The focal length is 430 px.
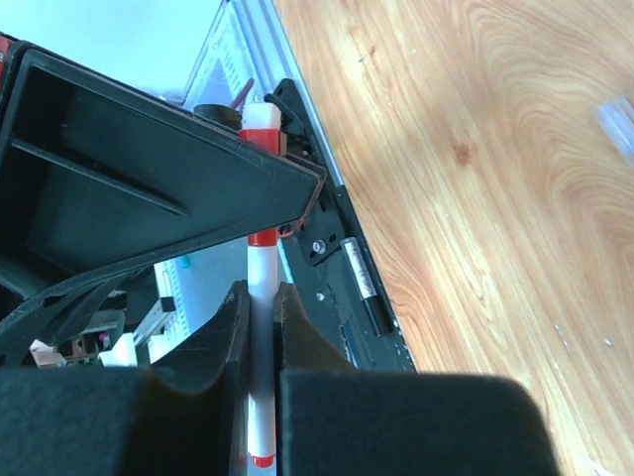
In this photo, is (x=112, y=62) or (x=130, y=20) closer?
(x=130, y=20)

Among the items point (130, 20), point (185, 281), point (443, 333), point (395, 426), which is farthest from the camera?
point (185, 281)

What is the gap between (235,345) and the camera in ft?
0.288

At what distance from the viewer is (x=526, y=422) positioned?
0.106 feet

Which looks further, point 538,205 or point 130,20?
point 130,20

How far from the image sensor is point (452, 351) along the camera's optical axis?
32.0cm

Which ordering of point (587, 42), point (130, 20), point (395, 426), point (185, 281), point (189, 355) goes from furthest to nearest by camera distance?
point (185, 281), point (130, 20), point (587, 42), point (189, 355), point (395, 426)

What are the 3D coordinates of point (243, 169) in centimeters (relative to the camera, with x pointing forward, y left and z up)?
(11.2, 2.0, 1.8)

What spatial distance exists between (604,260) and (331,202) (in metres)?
0.224

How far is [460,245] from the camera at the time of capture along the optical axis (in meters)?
0.311

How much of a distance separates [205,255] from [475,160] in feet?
1.561

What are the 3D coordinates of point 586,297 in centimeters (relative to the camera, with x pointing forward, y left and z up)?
(25.0, -15.1, -3.3)

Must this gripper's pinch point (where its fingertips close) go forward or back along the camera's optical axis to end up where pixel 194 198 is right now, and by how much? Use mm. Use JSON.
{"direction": "back", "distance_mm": 34}

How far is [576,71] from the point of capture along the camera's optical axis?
0.249 metres

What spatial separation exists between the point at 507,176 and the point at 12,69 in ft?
0.884

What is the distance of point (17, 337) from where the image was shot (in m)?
0.121

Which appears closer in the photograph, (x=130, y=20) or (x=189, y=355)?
(x=189, y=355)

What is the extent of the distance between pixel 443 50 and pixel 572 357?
221 millimetres

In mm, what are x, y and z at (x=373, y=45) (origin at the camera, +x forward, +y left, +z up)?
(368, -48, 166)

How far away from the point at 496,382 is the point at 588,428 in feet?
0.905

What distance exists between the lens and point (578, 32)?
0.247 metres

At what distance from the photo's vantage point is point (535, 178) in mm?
269

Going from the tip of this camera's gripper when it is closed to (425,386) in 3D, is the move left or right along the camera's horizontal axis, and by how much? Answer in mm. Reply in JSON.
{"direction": "right", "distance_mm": 26}

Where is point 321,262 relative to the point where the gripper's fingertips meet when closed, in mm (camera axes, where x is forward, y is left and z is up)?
(279, -21, -6)

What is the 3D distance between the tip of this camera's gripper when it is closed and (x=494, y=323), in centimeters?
20.2

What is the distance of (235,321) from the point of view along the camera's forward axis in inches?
3.99
